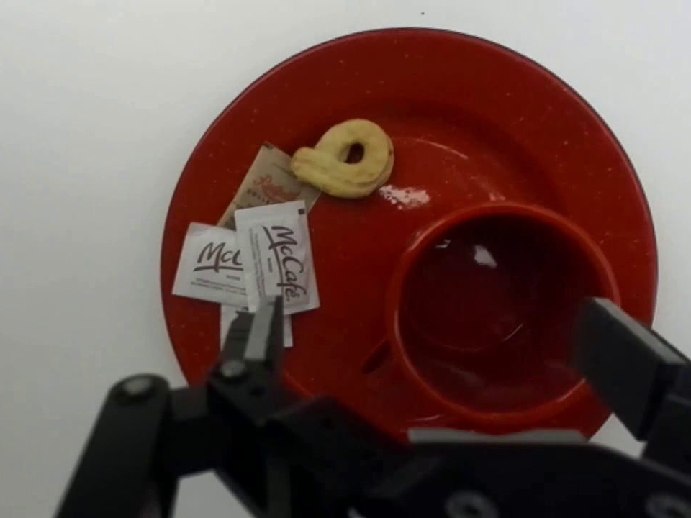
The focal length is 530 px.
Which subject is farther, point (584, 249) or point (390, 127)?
point (390, 127)

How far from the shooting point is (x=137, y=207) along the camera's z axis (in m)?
0.317

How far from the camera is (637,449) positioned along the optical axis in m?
0.313

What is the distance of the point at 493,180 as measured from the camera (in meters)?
0.295

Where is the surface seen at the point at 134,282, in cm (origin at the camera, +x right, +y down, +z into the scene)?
(-13.1, 1.4, 32.1)

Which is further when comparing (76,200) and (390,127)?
(76,200)

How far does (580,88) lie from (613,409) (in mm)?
210

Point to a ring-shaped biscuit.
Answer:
[332,173]

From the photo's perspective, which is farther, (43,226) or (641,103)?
(43,226)

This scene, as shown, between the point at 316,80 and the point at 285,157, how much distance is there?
1.74 inches

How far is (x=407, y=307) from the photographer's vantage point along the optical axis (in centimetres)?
30.3

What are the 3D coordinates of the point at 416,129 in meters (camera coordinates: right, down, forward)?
(0.039, -0.071, 0.293)

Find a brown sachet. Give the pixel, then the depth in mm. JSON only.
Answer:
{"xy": [267, 183], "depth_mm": 294}

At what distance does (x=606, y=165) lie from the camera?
26.9 centimetres

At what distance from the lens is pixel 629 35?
29.0 centimetres

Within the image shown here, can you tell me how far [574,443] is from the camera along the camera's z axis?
3.91 inches

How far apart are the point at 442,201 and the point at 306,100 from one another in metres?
0.094

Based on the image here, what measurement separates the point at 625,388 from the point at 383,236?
181mm

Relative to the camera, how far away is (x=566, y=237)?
219 mm
